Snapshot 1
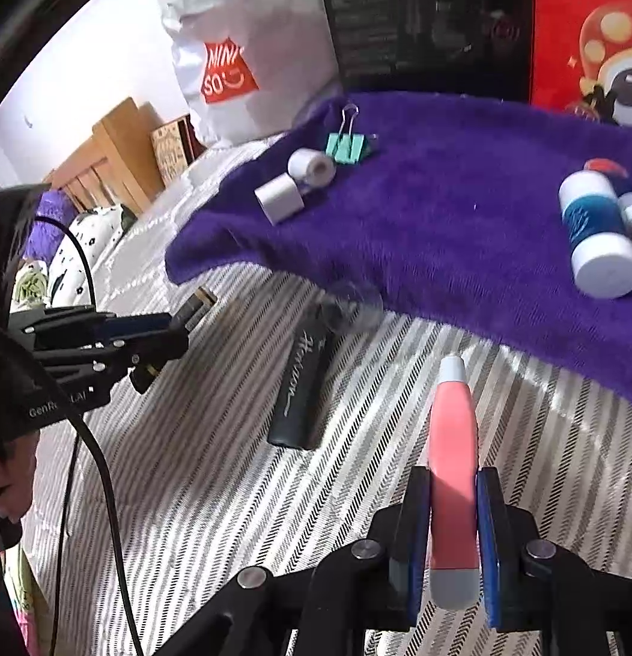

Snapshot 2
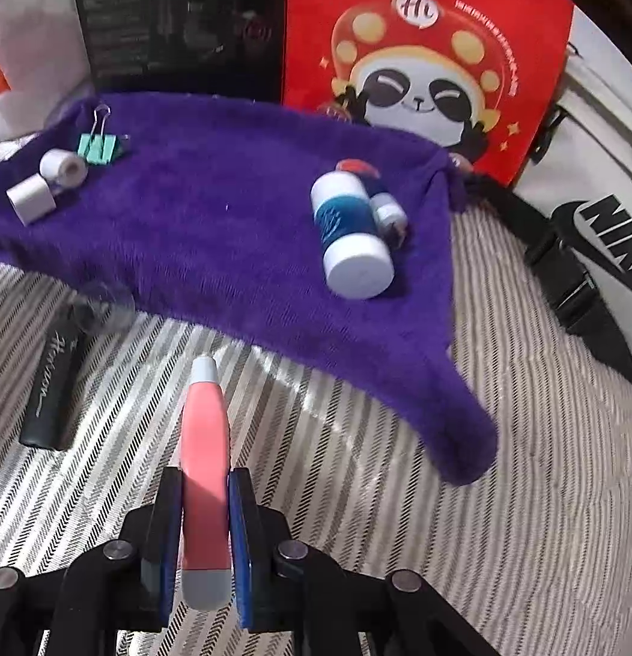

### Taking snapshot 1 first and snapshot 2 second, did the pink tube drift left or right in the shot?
Left

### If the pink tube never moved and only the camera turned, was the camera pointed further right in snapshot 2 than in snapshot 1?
Yes

